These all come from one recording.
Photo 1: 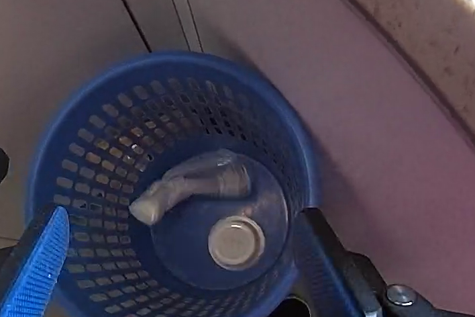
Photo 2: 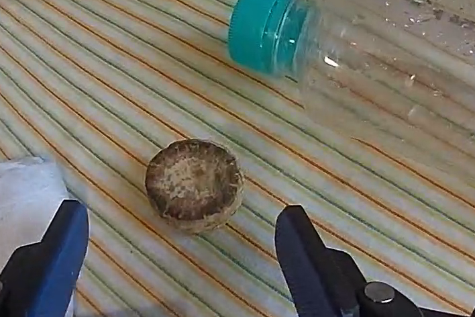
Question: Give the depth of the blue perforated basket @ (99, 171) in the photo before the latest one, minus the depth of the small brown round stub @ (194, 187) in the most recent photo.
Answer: 31.4 centimeters

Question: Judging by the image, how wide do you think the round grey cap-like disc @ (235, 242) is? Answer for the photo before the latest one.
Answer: 7.0 centimeters

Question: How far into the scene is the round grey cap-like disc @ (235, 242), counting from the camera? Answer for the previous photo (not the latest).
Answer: 48.8 centimeters

